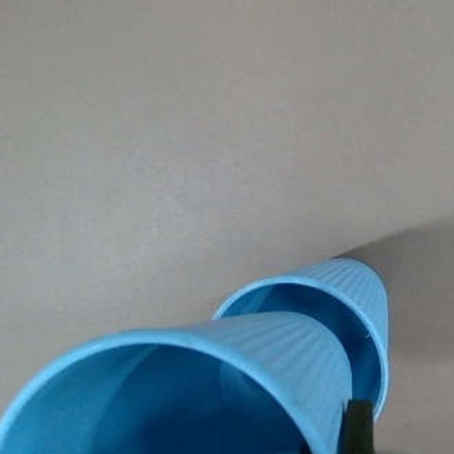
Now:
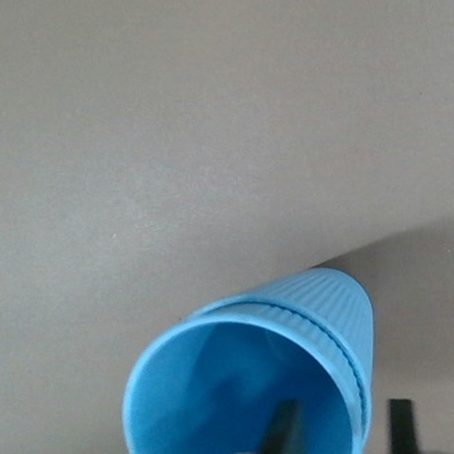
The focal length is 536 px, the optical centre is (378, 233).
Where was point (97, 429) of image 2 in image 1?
hidden
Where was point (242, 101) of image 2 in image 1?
[271, 108]
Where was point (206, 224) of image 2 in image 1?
[237, 219]
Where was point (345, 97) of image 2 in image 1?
[364, 105]
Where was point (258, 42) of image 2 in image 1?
[286, 55]
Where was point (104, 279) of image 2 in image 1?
[144, 268]
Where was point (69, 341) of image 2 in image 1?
[112, 325]
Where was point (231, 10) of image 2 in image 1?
[262, 27]
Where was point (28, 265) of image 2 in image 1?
[76, 256]
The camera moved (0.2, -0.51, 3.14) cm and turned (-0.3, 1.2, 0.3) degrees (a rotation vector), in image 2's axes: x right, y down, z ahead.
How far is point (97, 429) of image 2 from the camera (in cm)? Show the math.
Match in image 1: hidden, so can't triangulate
Depth ~ 33.1 cm
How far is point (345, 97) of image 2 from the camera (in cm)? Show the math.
Match in image 1: (364, 105)
Lens distortion: small
Without the rotation = (364, 105) rotated by (0.3, -1.2, -0.3) degrees = (352, 102)
Shift in x = 352 - 345 = 7 px, too small to triangulate
Depth ~ 27.5 cm
